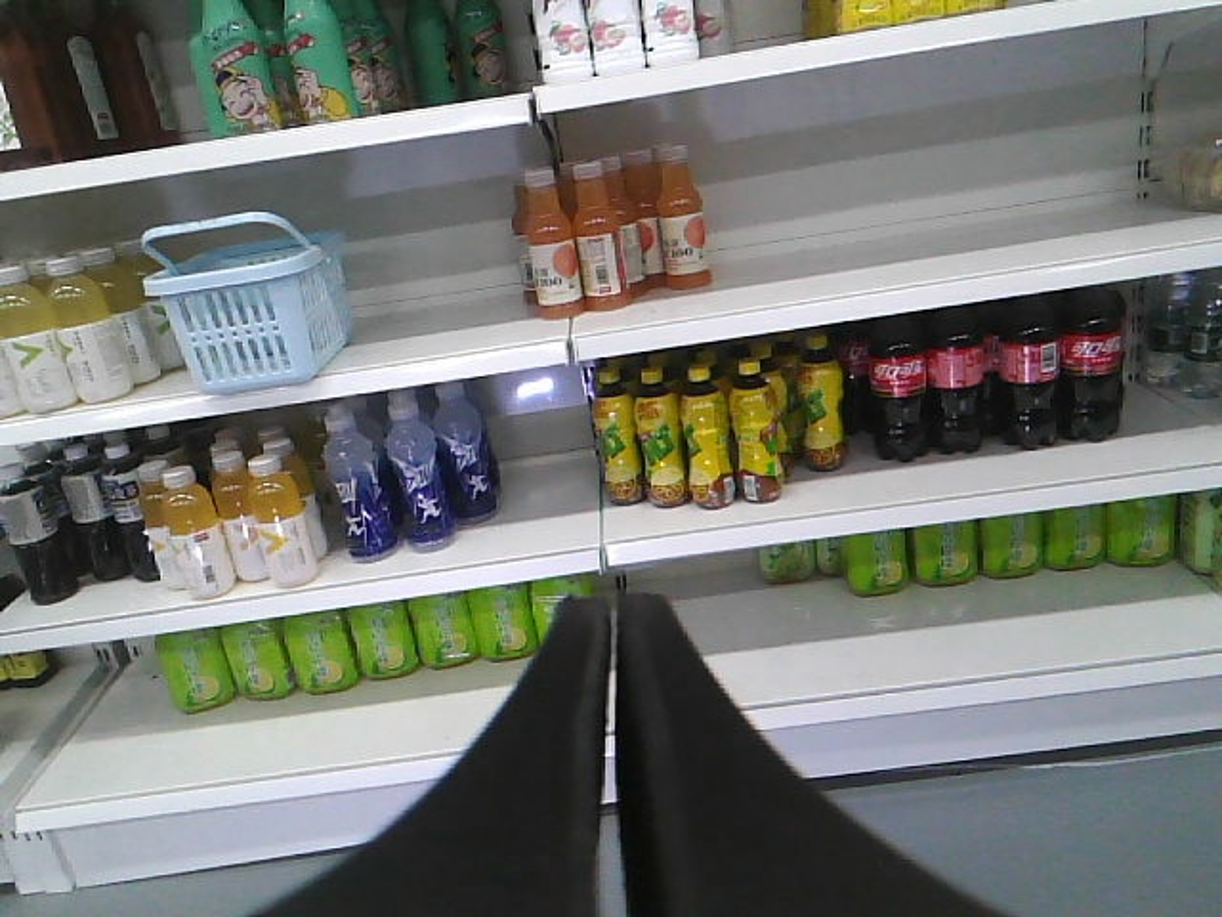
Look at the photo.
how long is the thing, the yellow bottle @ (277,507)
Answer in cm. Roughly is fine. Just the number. 19
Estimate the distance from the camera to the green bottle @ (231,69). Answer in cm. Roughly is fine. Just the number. 109
